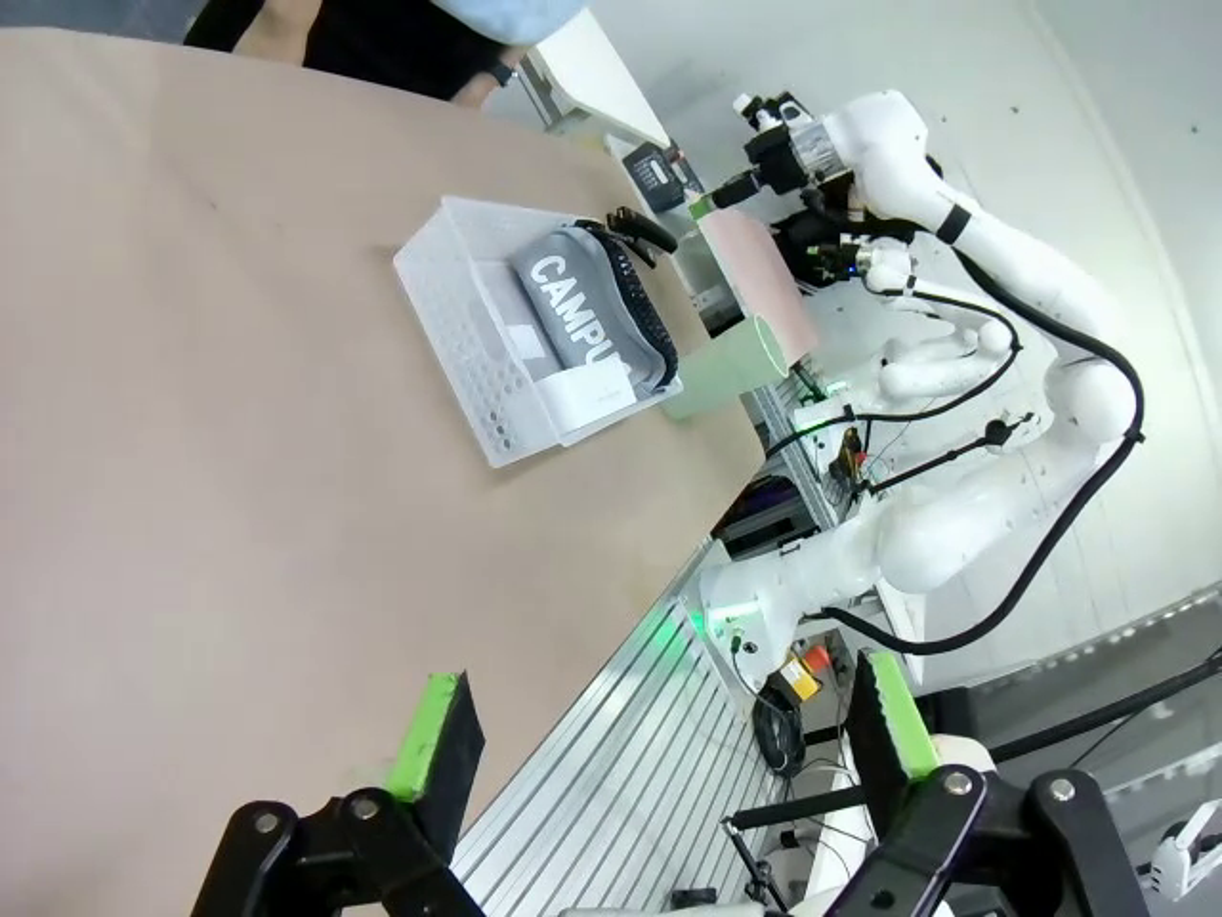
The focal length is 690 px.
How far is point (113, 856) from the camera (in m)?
0.210
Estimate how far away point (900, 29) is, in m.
2.327
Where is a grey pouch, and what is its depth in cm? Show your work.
Position in the image: (596, 310)
Edges: (556, 230), (638, 398)
Size in the image = sqrt((638 - 556)**2 + (398 - 230)**2) = 187 px
Actual size ~ 18.8 cm
Depth = focal length * actual size / size in the image = 690 * 18.8 / 187 = 69.4 cm
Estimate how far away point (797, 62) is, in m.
2.558
